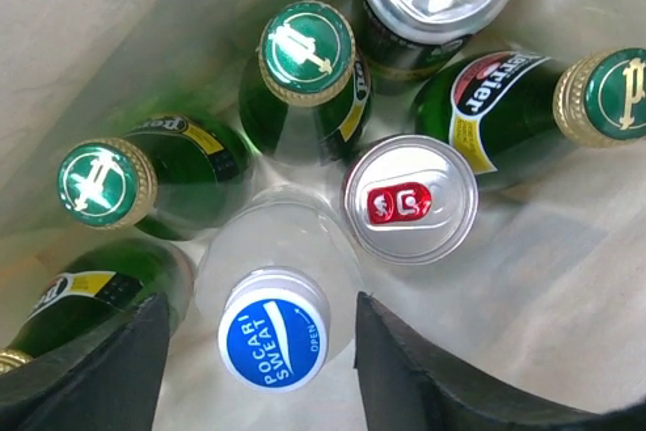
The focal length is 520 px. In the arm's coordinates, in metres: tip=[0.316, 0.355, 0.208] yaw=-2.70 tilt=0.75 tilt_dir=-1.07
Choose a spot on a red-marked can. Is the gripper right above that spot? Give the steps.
Red-marked can: pixel (412, 189)
Spot straight below the gripper: (258, 306)
Error right in the picture ≈ 0.054 m
Error up in the picture ≈ 0.032 m
Picture right, in the arm's axes = (cos(yaw), sin(yaw)) = (cos(-2.70), sin(-2.70)) = (-0.904, -0.427)
Picture up, in the arm's axes = (-sin(yaw), cos(yaw)) = (0.427, -0.904)
Move = error right × picture right + error up × picture up = 0.054 × (-0.904, -0.427) + 0.032 × (0.427, -0.904) = (-0.035, -0.052) m
Goal = tip + move = (0.316, 0.355) + (-0.035, -0.052) = (0.281, 0.303) m
Length of the move = √((-0.035)² + (-0.052)²) = 0.063 m
Lined up (within 0.02 m)? 0.063 ≥ 0.02, so no
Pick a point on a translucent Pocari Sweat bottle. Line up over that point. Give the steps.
Translucent Pocari Sweat bottle: pixel (277, 287)
Spot straight below the gripper: (258, 306)
Error right in the picture ≈ 0.007 m
Error up in the picture ≈ 0.009 m
Picture right, in the arm's axes = (cos(yaw), sin(yaw)) = (cos(-2.70), sin(-2.70)) = (-0.904, -0.427)
Picture up, in the arm's axes = (-sin(yaw), cos(yaw)) = (0.427, -0.904)
Move = error right × picture right + error up × picture up = 0.007 × (-0.904, -0.427) + 0.009 × (0.427, -0.904) = (-0.002, -0.011) m
Goal = tip + move = (0.316, 0.355) + (-0.002, -0.011) = (0.314, 0.344) m
Length of the move = √((-0.002)² + (-0.011)²) = 0.011 m
Lined up to begin with (within 0.02 m)? 0.011 < 0.02, so yes
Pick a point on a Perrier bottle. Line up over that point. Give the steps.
Perrier bottle: pixel (510, 108)
Spot straight below the gripper: (258, 306)
Error right in the picture ≈ 0.087 m
Error up in the picture ≈ 0.063 m
Picture right, in the arm's axes = (cos(yaw), sin(yaw)) = (cos(-2.70), sin(-2.70)) = (-0.904, -0.427)
Picture up, in the arm's axes = (-sin(yaw), cos(yaw)) = (0.427, -0.904)
Move = error right × picture right + error up × picture up = 0.087 × (-0.904, -0.427) + 0.063 × (0.427, -0.904) = (-0.052, -0.094) m
Goal = tip + move = (0.316, 0.355) + (-0.052, -0.094) = (0.264, 0.261) m
Length of the move = √((-0.052)² + (-0.094)²) = 0.107 m
Lined up to begin with (within 0.02 m)? 0.107 ≥ 0.02, so no
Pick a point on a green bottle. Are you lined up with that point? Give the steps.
Green bottle: pixel (114, 277)
Spot straight below the gripper: (258, 306)
Error right in the picture ≈ -0.078 m
Error up in the picture ≈ -0.010 m, ignoring height (the point only appears above the landing spot because of the viewpoint)
Picture right, in the arm's axes = (cos(yaw), sin(yaw)) = (cos(-2.70), sin(-2.70)) = (-0.904, -0.427)
Picture up, in the arm's axes = (-sin(yaw), cos(yaw)) = (0.427, -0.904)
Move = error right × picture right + error up × picture up = -0.078 × (-0.904, -0.427) + (-0.010) × (0.427, -0.904) = (0.066, 0.042) m
Goal = tip + move = (0.316, 0.355) + (0.066, 0.042) = (0.382, 0.397) m
Length of the move = √(0.066² + 0.042²) = 0.078 m
Lined up (within 0.02 m)? 0.078 ≥ 0.02, so no
